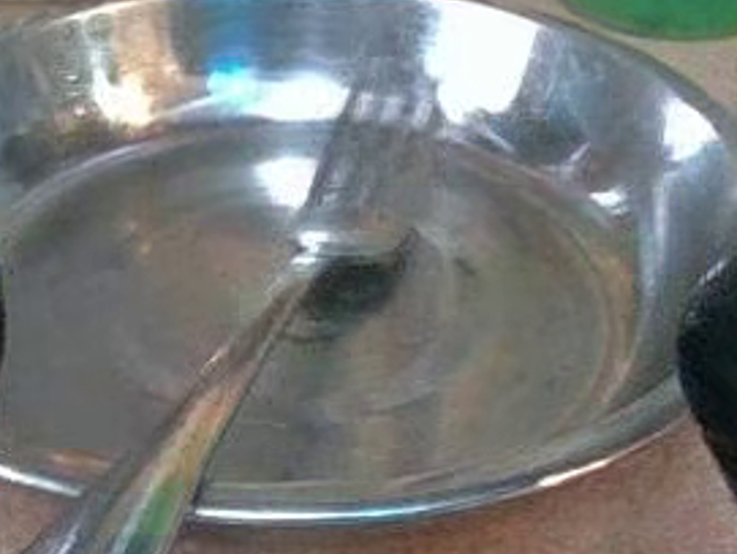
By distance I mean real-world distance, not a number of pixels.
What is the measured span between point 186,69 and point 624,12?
130mm

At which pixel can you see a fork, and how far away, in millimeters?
(327,248), 209 millimeters

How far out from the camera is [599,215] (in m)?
0.212

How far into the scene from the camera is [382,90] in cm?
24.1

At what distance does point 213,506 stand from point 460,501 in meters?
0.029

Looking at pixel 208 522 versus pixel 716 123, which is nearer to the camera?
pixel 208 522

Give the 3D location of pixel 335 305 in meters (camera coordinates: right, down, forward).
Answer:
(-0.006, 0.005, 0.199)

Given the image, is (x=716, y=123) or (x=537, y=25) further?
(x=537, y=25)

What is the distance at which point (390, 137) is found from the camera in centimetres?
23.7

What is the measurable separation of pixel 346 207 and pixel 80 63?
0.065 m

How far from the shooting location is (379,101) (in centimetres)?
24.0

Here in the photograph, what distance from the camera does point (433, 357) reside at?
18.9 cm

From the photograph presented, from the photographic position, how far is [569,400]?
0.565 feet

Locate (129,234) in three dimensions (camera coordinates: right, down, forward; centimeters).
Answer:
(-4.7, -0.8, 21.2)

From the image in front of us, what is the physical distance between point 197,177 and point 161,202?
1.1 cm

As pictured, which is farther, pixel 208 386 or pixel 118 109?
pixel 118 109

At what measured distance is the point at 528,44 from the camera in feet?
0.761

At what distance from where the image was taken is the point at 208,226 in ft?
0.715
